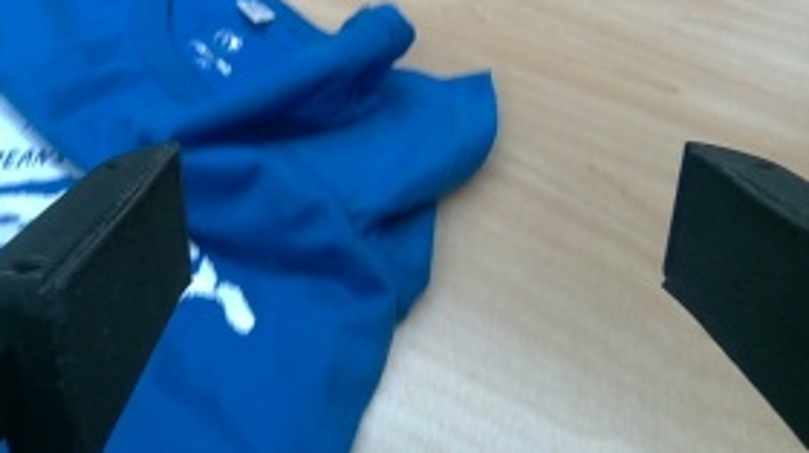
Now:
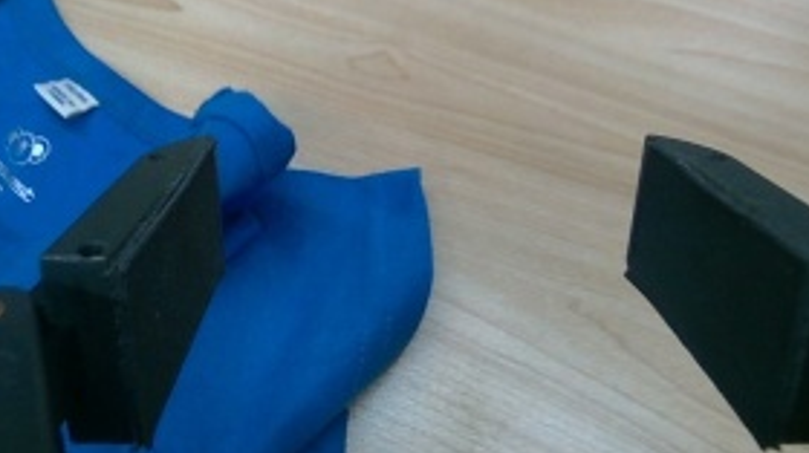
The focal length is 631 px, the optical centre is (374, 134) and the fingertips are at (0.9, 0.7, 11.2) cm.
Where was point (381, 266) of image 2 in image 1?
[458, 131]
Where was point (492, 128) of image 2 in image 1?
[542, 57]
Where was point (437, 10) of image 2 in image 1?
out of view
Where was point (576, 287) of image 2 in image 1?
[594, 156]
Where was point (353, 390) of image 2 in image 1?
[438, 195]
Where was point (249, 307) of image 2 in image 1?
[374, 141]
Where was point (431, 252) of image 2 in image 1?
[496, 117]
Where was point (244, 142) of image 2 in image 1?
[385, 28]
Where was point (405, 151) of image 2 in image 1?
[479, 66]
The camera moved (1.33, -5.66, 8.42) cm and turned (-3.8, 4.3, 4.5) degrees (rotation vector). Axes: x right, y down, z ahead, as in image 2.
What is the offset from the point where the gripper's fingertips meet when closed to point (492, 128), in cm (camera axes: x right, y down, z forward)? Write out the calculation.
In image 1: (542, 57)
Lens distortion: small
Corrected for the turn = (542, 57) rotated by (3.8, -4.3, -4.5) degrees = (486, 5)
Disparity in y = 5 − 128 = -123 px
Pixels from centre = 5 − 134 = -129 px
Depth = (focal length × move down − pixels from centre × move ahead) / disparity = (631 × (-5.66) − (-129) × 8.42) / (-123) = (-3571.46 − (-1086.18)) / (-123) = -2485.28 / (-123) = 20.2 cm
Right of the camera = (x − centre x) × depth / focal length = (492 − 374) × 20.2 / 631 = 3.8 cm
Down from the camera = (y − centre y) × depth / focal length = (128 − 134) × 20.2 / 631 = -0.2 cm
From the fingertips = (right, down, depth) − fingertips = (3.8, -0.2, 20.2) − (0.9, 0.7, 11.2) = (2.9, -0.9, 9.0) cm
Between the fingers? no
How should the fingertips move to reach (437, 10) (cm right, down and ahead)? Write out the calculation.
In image 1: out of view, so can't triangulate
Estimated depth ≈ 22.5 cm
Right of the camera = (x − centre x) × depth / focal length = (437 − 374) × 22.5 / 631 = 2.2 cm
Down from the camera = (y − centre y) × depth / focal length = (10 − 134) × 22.5 / 631 = -4.4 cm
From the fingertips = (right, down, depth) − fingertips = (2.2, -4.4, 22.5) − (0.9, 0.7, 11.2) = (1.3, -5.1, 11.3) cm
Between the fingers? no
